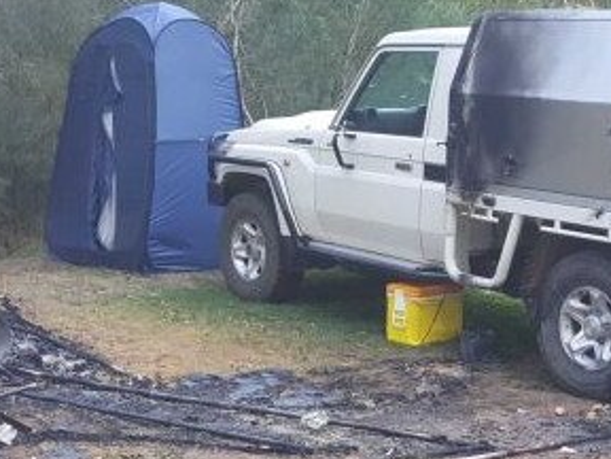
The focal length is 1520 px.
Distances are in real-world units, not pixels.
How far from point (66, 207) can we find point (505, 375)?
5.65 m

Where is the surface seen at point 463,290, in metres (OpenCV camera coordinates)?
(1.11, 0.42, 10.60)

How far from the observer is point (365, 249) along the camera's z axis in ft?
35.1

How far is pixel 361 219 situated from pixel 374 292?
5.84 ft

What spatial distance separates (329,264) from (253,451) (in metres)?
3.83

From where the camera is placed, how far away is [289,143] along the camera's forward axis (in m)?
11.4

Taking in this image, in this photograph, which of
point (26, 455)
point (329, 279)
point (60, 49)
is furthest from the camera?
point (60, 49)

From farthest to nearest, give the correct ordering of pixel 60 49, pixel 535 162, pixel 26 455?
pixel 60 49 → pixel 535 162 → pixel 26 455

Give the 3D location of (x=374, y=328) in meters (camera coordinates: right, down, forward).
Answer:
(0.50, 0.71, 10.96)

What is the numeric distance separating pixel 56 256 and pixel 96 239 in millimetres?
703

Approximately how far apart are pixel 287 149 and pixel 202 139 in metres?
2.13

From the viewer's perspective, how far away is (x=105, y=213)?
44.7 feet

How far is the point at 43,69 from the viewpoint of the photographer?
14.7m

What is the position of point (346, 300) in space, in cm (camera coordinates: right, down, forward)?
(33, 56, 1197)

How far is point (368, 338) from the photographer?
34.8 feet

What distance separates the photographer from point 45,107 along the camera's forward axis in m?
14.8

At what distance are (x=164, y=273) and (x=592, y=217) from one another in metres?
5.41

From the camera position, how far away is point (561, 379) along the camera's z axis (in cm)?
900

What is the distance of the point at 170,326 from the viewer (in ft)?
35.9

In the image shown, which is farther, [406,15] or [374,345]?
[406,15]

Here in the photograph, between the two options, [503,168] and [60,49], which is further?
[60,49]

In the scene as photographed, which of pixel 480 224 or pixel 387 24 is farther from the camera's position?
pixel 387 24

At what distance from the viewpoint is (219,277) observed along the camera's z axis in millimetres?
13100
